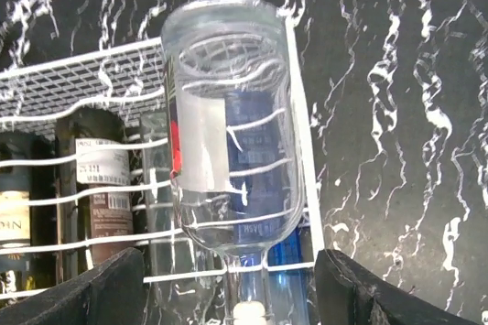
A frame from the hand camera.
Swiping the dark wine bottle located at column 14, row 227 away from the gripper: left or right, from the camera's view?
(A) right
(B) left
B
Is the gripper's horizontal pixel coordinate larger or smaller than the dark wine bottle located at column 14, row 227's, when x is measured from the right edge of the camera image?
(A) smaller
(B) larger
A
